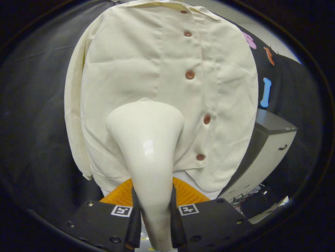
Quick one: depth of point (224,173) in inches? A rough figure will do.
9 inches
Does the camera see point (131,67) from a shorter distance than point (185,201)? Write 1 for yes and 0 for no.
0
How far into the scene is the hanging shirt at (139,70), counting from the camera in inches? A rough figure will do.
6 inches
Guess how far point (238,82) is from the lens. Use inches. A rough figure will do.
7 inches
depth of point (227,67)
Use inches. A rough figure will do.
6 inches
What's the distance to point (116,170) from the camera position in inches? A rough figure will do.
7 inches
